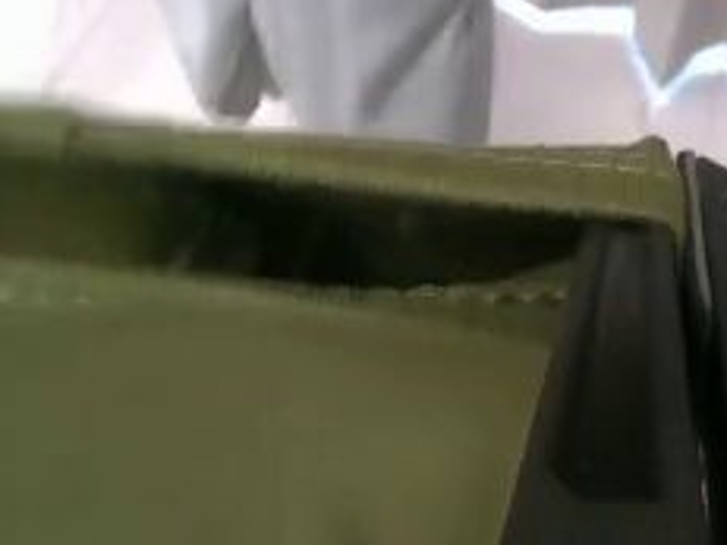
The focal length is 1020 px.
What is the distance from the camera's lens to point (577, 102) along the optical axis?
1.333 m

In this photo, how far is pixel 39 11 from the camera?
1.467 m

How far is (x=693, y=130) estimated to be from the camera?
1.286 m

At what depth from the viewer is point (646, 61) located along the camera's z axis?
1326mm

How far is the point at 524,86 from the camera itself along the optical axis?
135.1 centimetres
